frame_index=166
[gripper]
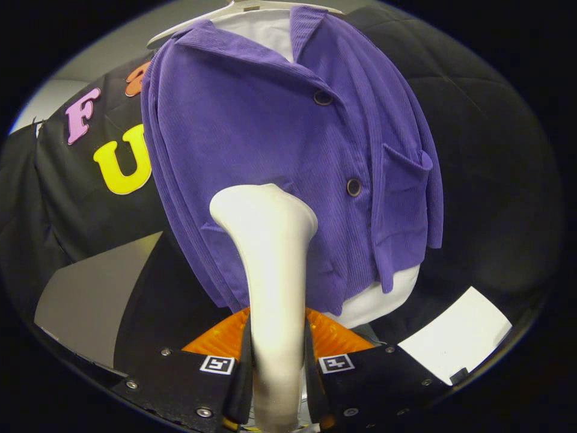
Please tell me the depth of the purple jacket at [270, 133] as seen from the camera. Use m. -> 0.200 m.
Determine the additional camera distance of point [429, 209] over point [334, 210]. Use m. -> 0.078 m.
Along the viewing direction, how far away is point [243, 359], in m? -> 0.068 m.
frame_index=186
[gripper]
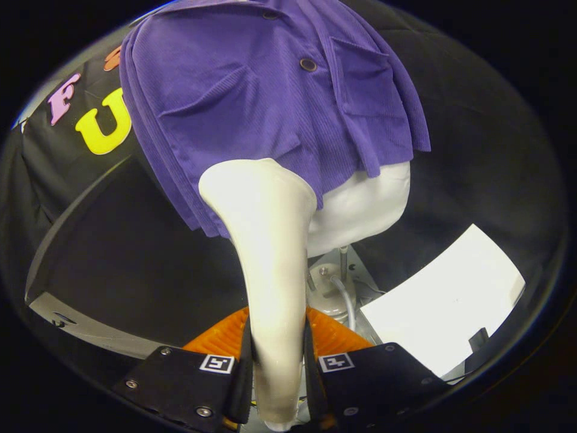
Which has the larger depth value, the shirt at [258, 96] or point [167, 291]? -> Point [167, 291].
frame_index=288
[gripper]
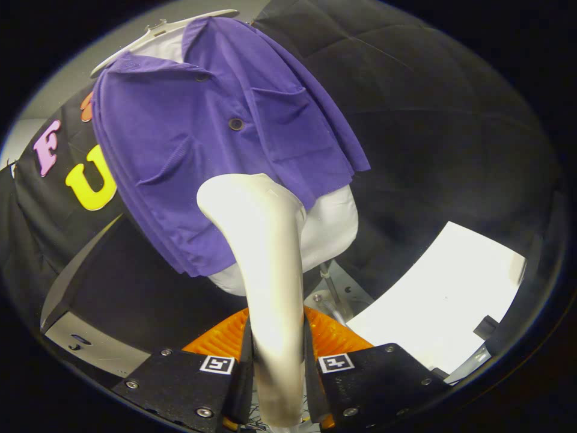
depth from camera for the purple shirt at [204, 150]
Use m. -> 0.273 m.
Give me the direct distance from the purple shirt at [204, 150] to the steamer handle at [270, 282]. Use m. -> 0.262 m.
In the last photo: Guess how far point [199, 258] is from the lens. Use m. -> 0.333 m.
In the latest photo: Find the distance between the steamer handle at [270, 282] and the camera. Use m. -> 0.108 m.
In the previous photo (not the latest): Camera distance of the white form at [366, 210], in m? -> 0.321 m.
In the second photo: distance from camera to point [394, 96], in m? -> 0.207 m.
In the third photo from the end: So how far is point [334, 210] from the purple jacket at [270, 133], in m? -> 0.123 m.
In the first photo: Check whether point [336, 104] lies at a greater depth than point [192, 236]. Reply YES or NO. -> NO.
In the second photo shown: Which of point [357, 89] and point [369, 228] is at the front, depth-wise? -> Point [357, 89].
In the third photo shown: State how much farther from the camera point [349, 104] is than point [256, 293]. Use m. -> 0.561 m.
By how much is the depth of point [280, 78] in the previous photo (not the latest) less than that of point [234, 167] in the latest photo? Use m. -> 0.100 m.
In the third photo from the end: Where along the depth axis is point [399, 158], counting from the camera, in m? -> 0.204 m.
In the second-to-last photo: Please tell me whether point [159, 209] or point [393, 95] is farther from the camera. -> Point [159, 209].
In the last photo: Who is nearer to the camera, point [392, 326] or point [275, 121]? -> Point [275, 121].
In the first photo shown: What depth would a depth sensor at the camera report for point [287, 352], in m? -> 0.089 m.
